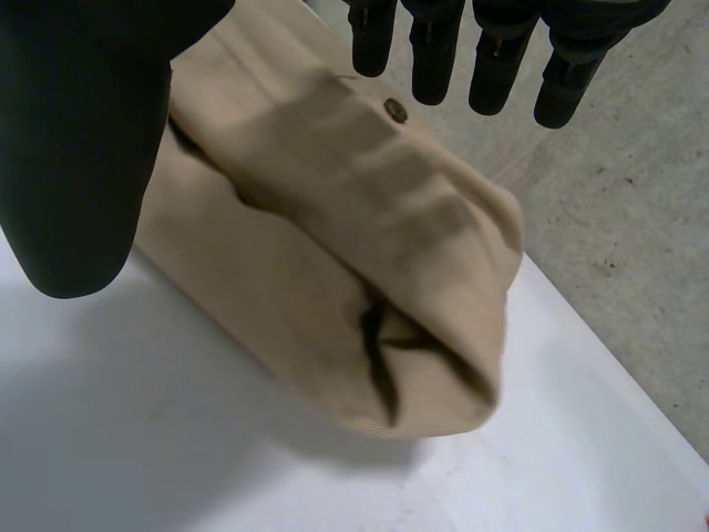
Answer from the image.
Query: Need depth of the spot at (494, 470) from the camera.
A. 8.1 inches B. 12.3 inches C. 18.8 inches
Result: A.
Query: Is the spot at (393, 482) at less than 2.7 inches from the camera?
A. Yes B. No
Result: B.
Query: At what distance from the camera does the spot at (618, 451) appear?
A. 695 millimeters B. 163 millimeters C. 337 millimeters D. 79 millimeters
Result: C.
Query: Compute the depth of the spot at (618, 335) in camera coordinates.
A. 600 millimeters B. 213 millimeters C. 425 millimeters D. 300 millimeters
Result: A.
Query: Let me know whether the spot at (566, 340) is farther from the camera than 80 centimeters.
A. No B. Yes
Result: A.
